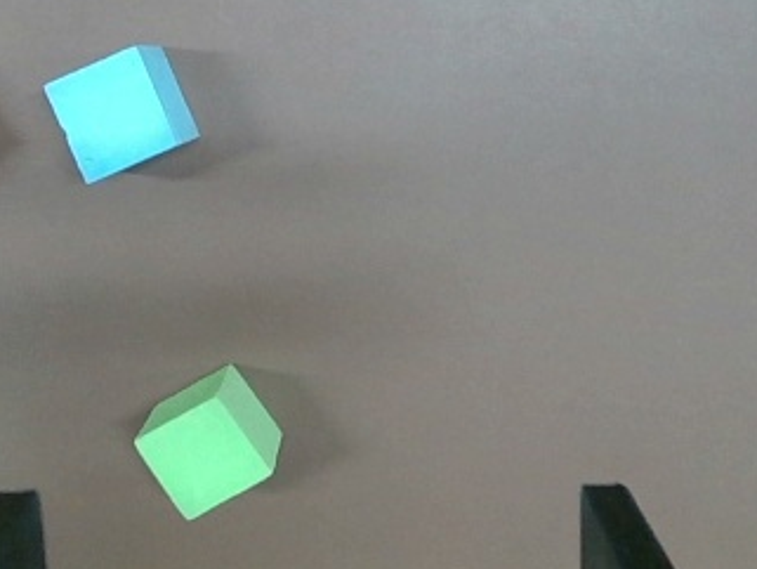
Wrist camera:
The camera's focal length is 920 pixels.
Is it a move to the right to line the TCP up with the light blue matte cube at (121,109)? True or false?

False

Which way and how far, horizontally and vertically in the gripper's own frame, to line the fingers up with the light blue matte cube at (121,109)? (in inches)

Move the gripper 5.0 inches to the left and 2.0 inches up.

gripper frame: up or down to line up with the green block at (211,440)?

In the gripper's frame, pointing straight at the green block at (211,440) requires the gripper to move down.

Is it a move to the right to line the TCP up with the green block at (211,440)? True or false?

False

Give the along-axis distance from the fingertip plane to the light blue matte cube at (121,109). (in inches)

14.0 inches along the approach axis.

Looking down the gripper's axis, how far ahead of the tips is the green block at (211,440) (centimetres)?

Looks like 35.5 centimetres.

